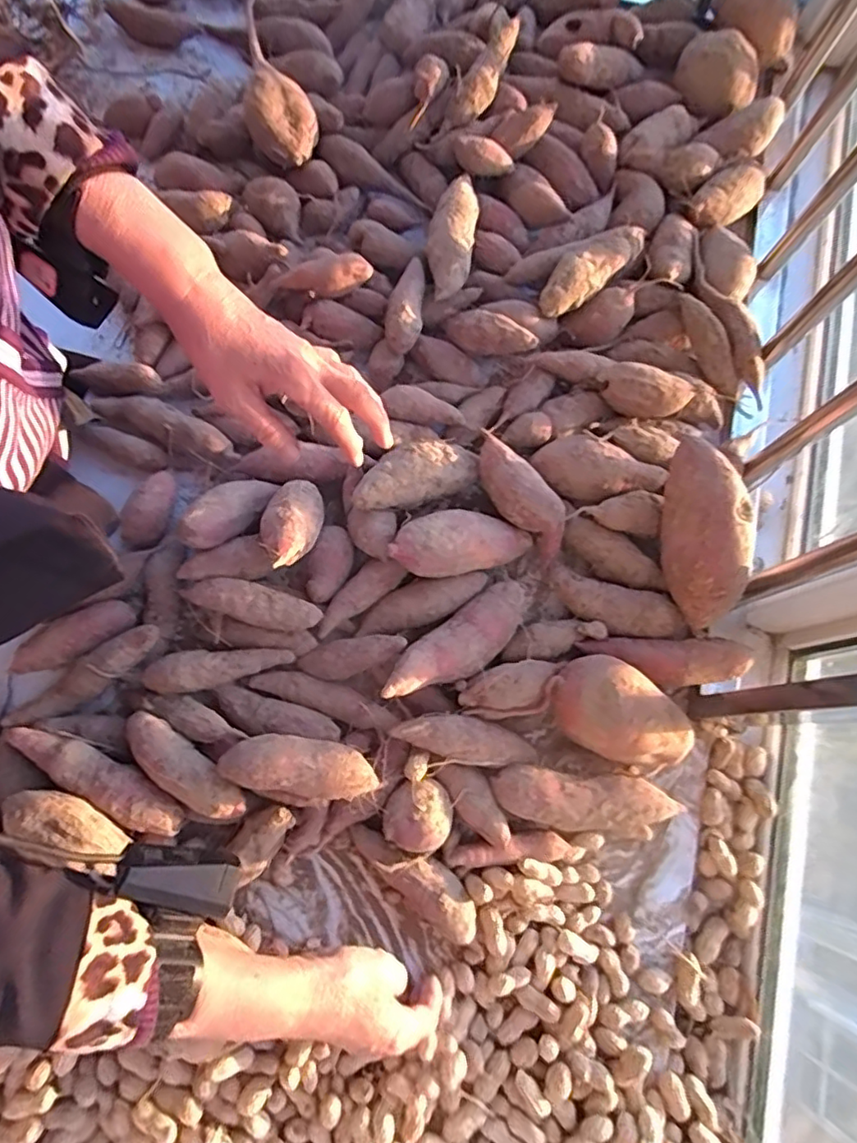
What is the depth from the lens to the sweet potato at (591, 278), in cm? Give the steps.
Edges: (540, 310), (642, 229)
Actual span parallel to the image plane ~ 13.5 cm
Apparent span = sqrt((642 - 540)**2 + (310 - 229)**2) = 130 px
Focal length ~ 600 px
Depth = focal length * actual span / apparent span = 600 * 13.5 / 130 = 62.3 cm
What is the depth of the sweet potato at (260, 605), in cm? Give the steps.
Edges: (192, 584), (316, 625)
Actual span parallel to the image plane ~ 11.4 cm
Apparent span = sqrt((316 - 192)**2 + (625 - 584)**2) = 131 px
Depth = focal length * actual span / apparent span = 600 * 11.4 / 131 = 52.2 cm
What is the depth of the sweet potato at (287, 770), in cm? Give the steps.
Edges: (218, 759), (379, 785)
Actual span parallel to the image plane ~ 13.0 cm
Apparent span = sqrt((379 - 218)**2 + (785 - 759)**2) = 163 px
Depth = focal length * actual span / apparent span = 600 * 13.0 / 163 = 47.9 cm
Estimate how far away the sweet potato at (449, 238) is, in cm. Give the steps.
Edges: (461, 175), (440, 301)
Actual span parallel to the image plane ~ 13.6 cm
Apparent span = sqrt((461 - 440)**2 + (301 - 175)**2) = 128 px
Depth = focal length * actual span / apparent span = 600 * 13.6 / 128 = 63.8 cm
